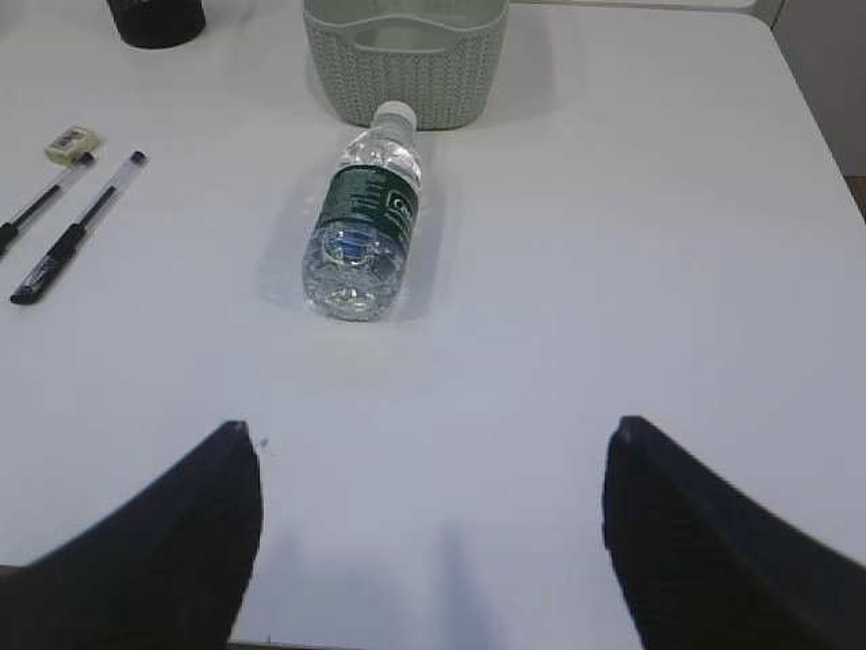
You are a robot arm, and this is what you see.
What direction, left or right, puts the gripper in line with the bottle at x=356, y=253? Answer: Left.
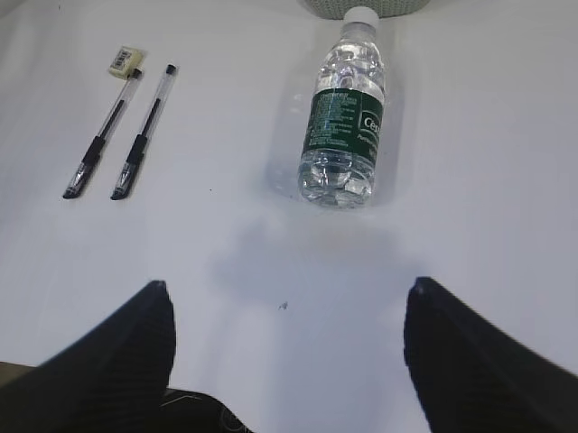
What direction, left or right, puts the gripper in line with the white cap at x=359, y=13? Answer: Right.
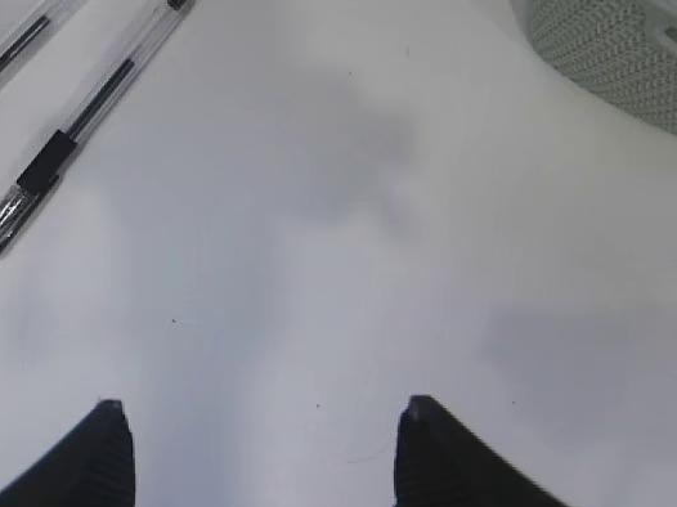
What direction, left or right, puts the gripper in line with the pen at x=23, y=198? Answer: Left.
